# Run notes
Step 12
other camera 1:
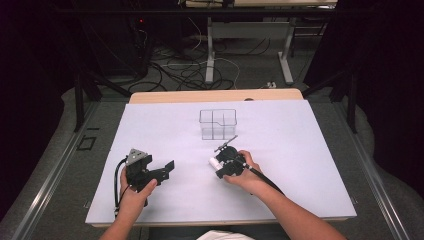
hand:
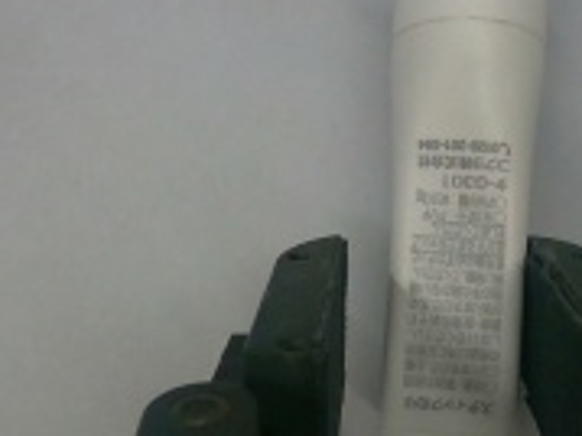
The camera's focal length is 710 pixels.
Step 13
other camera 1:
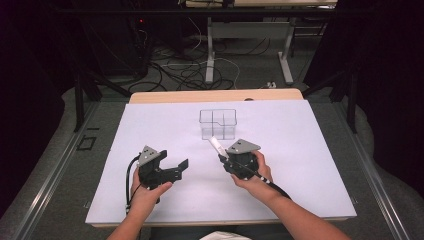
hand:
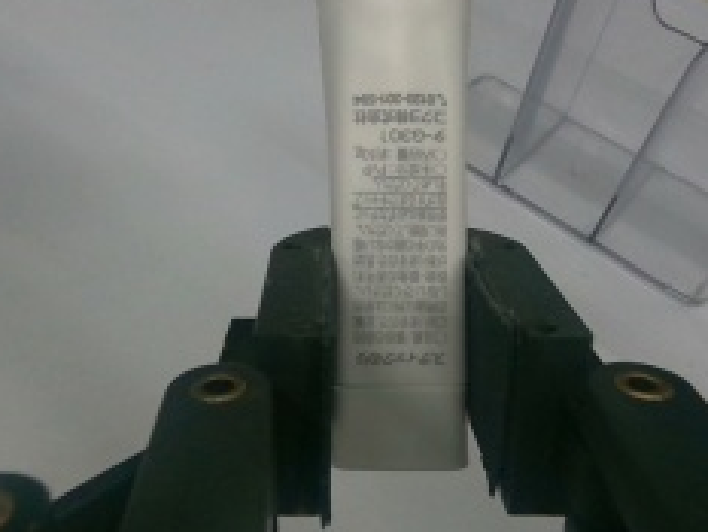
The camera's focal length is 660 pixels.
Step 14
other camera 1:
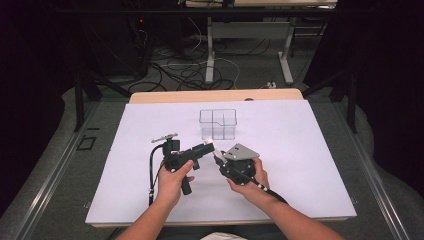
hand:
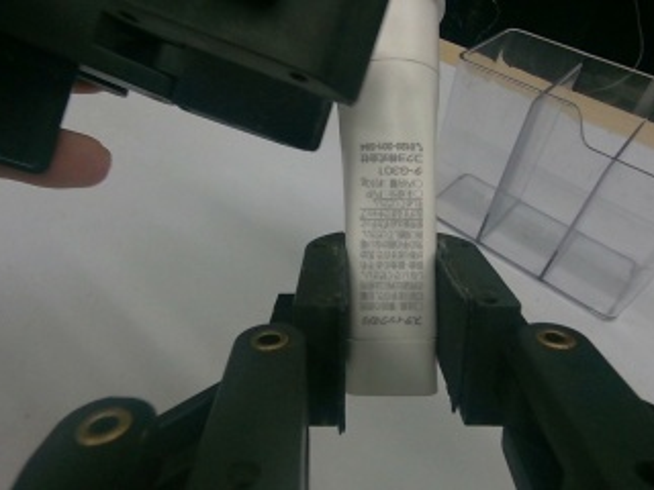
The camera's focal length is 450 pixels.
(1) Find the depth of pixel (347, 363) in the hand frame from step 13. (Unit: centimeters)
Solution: Pixel (347, 363) in the hand frame from step 13 sits about 8.3 cm away.
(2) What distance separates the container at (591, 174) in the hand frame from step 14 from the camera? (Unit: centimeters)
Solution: It's about 19.3 cm away.
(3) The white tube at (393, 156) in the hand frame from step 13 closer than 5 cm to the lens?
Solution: no
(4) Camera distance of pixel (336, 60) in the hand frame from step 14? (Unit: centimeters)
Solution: It's roughly 6.8 cm from the lens.
